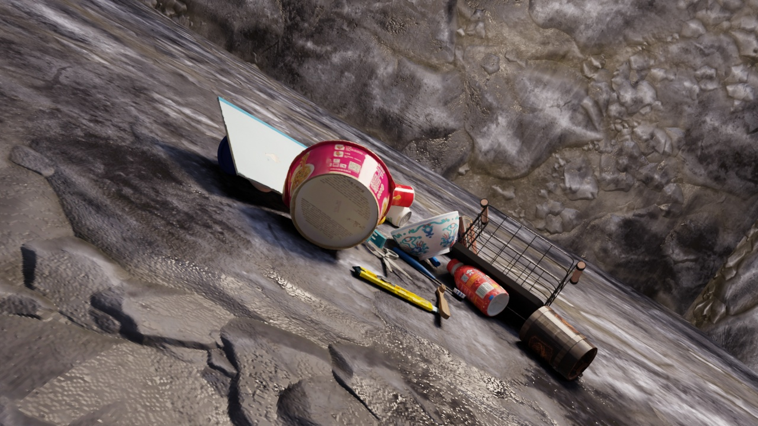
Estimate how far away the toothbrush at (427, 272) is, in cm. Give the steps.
Edge pixels: (393, 248), (464, 298)
True size across the view ~ 16.7 cm
Size in pixels = sqrt((464 - 393)**2 + (298 - 248)**2) = 87 px
Focal length ~ 540 px
Distance = focal length * true size / size in pixels = 540 * 16.7 / 87 = 103.7 cm
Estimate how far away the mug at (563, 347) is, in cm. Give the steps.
Edge pixels: (528, 318), (587, 368)
True size across the view ~ 13.7 cm
Size in pixels = sqrt((587 - 528)**2 + (368 - 318)**2) = 77 px
Distance = focal length * true size / size in pixels = 540 * 13.7 / 77 = 96.1 cm
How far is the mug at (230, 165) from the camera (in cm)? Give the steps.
Edge pixels: (222, 138), (269, 192)
True size across the view ~ 12.8 cm
Size in pixels = sqrt((269 - 222)**2 + (192 - 138)**2) = 72 px
Distance = focal length * true size / size in pixels = 540 * 12.8 / 72 = 96.0 cm
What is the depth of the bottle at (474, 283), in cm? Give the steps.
Edge pixels: (449, 261), (503, 310)
True size across the view ~ 14.1 cm
Size in pixels = sqrt((503 - 449)**2 + (310 - 261)**2) = 73 px
Distance = focal length * true size / size in pixels = 540 * 14.1 / 73 = 104.3 cm
